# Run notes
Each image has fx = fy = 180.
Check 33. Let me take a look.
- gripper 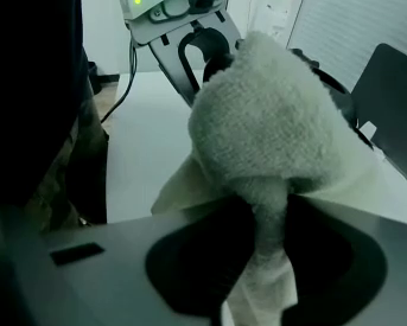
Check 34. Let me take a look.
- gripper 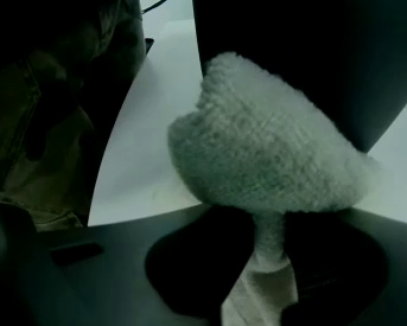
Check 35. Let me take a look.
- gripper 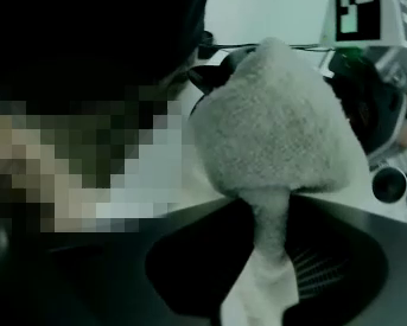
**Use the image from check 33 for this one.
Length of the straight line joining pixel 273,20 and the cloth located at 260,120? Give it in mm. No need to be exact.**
My estimate is 1988 mm.

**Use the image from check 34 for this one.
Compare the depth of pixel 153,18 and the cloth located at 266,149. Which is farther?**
Looks like pixel 153,18.

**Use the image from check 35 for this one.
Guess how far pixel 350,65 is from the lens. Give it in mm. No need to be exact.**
114 mm.

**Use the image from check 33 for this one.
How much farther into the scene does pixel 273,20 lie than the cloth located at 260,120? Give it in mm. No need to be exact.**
That's about 1260 mm.

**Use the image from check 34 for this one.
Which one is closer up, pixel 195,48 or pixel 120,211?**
Closer: pixel 120,211

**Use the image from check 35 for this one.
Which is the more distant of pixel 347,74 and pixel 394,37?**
Pixel 347,74 is further away.

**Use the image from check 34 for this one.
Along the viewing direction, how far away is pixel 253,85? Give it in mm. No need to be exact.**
About 69 mm from the camera.

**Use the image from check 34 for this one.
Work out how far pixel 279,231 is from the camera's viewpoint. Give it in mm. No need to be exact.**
100 mm or so.

